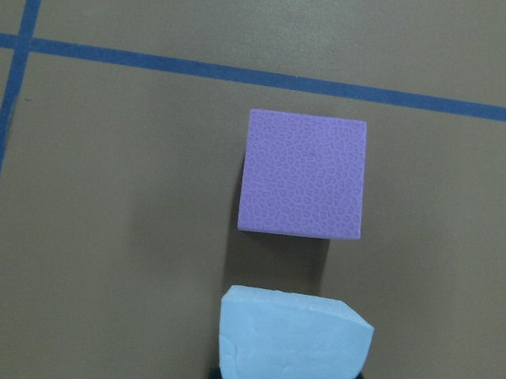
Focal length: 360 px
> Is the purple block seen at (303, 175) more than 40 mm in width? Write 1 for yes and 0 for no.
1
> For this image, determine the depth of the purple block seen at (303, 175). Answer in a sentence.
The depth is 184 mm.
